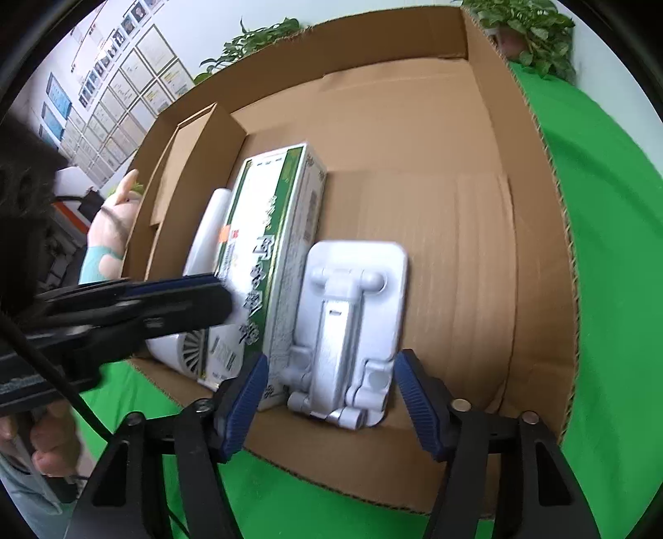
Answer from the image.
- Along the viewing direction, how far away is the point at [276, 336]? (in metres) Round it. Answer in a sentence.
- The estimated depth of the point at [276, 336] from the camera is 0.15 m.
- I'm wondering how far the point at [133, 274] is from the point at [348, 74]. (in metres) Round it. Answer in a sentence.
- Going straight from the point at [348, 74] to the point at [133, 274] covers 0.35 m.
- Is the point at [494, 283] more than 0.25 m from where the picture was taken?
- nope
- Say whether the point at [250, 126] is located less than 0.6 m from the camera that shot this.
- yep
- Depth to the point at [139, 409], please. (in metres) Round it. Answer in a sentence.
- By my estimate, the point at [139, 409] is 0.23 m from the camera.
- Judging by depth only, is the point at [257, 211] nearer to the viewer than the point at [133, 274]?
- yep
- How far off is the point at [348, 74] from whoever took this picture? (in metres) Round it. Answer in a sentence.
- The distance between the lens and the point at [348, 74] is 0.22 m.
